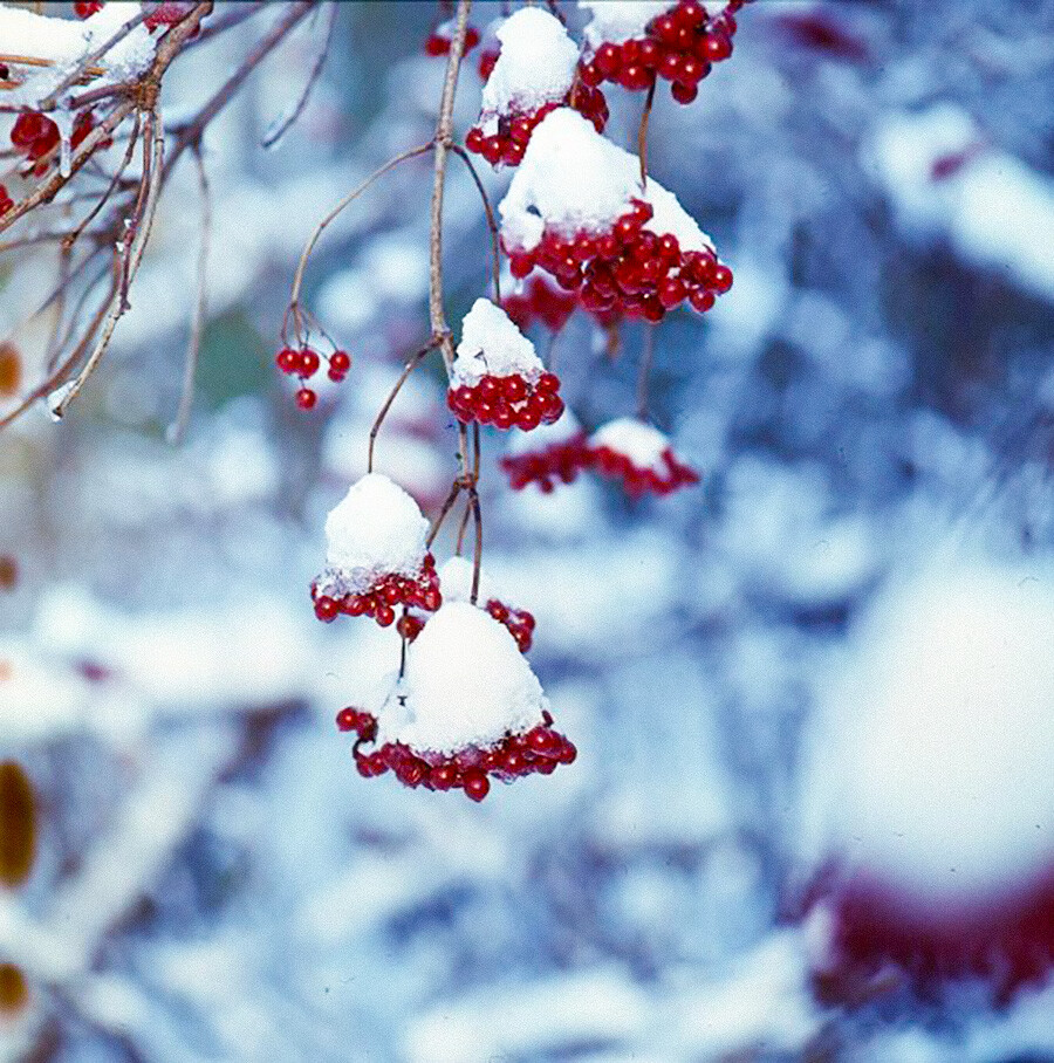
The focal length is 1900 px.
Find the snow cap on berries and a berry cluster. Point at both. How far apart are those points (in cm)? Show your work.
Snow cap on berries: at (583, 187), depth: about 56.7 cm
Berry cluster: at (460, 762), depth: about 61.7 cm
Gap across the image: about 18.2 cm
Depth gap = 61.7 - 56.7 = 5.0 cm
Total distance = sqrt(gap across the image^2 + depth gap^2) = sqrt(18.2^2 + 5.0^2) = 18.9 cm
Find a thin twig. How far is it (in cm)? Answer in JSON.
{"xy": [198, 311], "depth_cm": 74.3}
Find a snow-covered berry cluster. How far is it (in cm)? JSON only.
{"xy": [459, 712], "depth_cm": 61.1}
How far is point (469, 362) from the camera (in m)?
0.615
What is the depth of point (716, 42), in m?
0.568
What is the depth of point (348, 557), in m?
0.618
